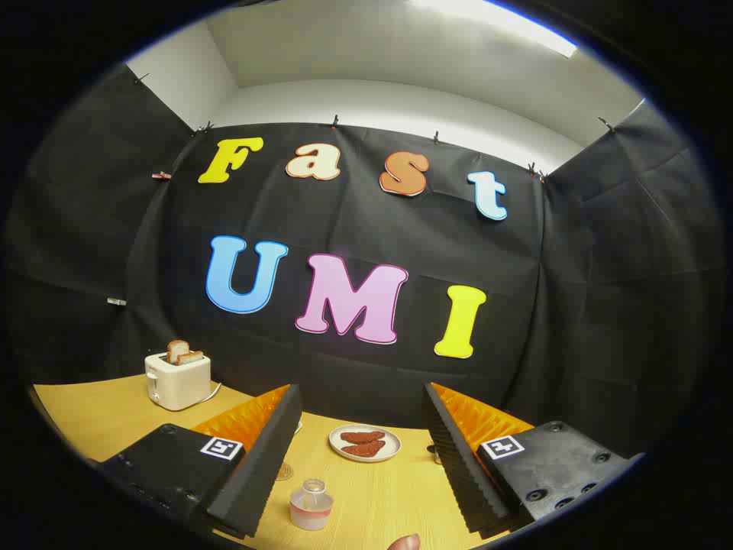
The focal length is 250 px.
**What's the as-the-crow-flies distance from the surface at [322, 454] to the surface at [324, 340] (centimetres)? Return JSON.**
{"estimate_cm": 41.6}

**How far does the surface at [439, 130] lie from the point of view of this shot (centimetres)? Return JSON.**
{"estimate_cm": 103.6}

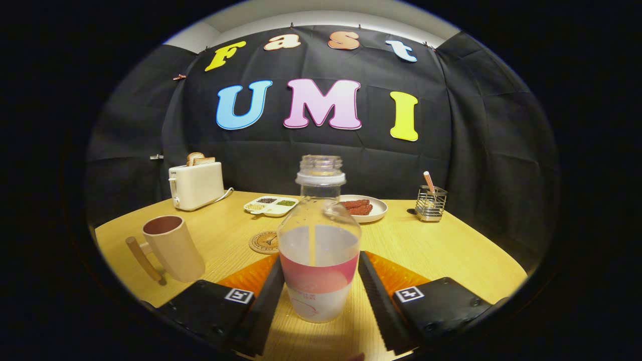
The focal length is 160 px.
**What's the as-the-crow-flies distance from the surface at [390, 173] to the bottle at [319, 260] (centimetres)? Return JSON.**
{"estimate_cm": 66.5}

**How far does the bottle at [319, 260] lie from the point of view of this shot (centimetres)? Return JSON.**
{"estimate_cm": 9.6}

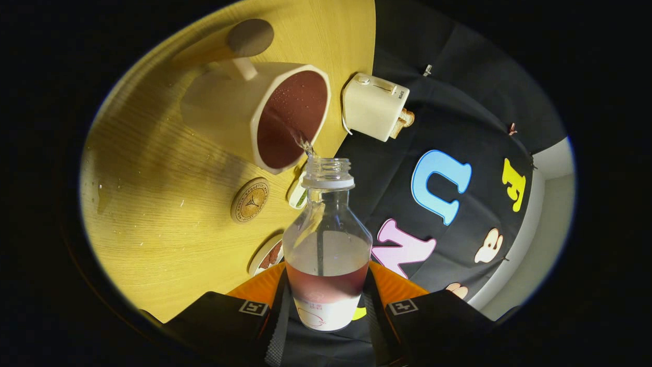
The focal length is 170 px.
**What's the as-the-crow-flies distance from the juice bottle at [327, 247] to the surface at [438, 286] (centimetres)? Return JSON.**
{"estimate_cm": 91.9}

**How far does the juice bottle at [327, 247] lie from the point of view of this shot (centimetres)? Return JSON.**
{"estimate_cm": 8.9}

